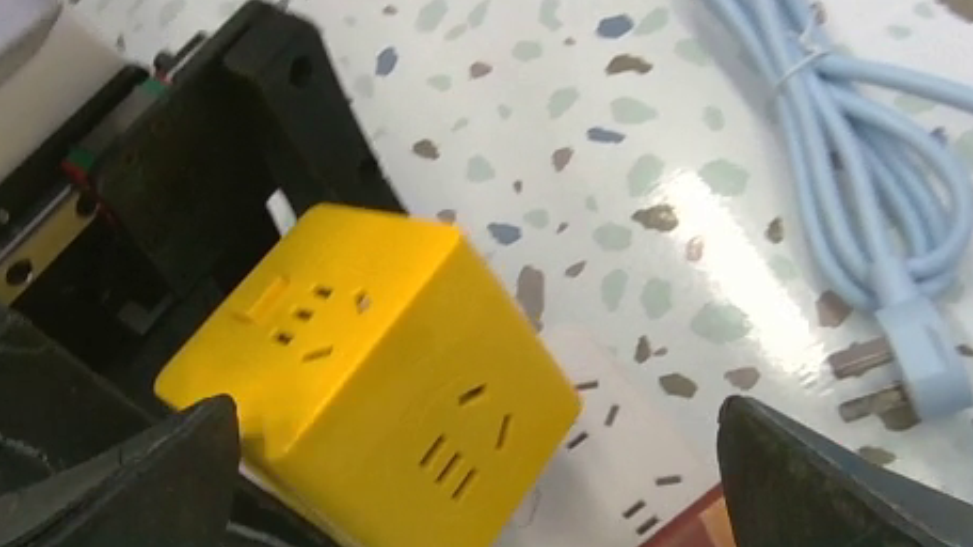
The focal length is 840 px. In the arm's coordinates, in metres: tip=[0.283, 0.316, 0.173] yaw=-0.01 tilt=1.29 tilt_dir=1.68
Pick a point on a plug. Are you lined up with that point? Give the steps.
Plug: at (933, 387)
Spot straight below the gripper: (551, 463)
Gap right in the picture ≈ 0.086 m
Gap up in the picture ≈ 0.031 m
Picture right, in the arm's axes = (cos(yaw), sin(yaw)) = (cos(-0.01), sin(-0.01)) = (1.000, -0.010)
Picture up, in the arm's axes = (-sin(yaw), cos(yaw)) = (0.010, 1.000)
Move = gap right × picture right + gap up × picture up = 0.086 × (1.000, -0.010) + 0.031 × (0.010, 1.000) = (0.086, 0.030) m
Goal = tip + move = (0.283, 0.316) + (0.086, 0.030) = (0.369, 0.346) m
Distance to move = √(0.086² + 0.030²) = 0.091 m
Lined up (within 0.02 m)? 0.091 ≥ 0.02, so no
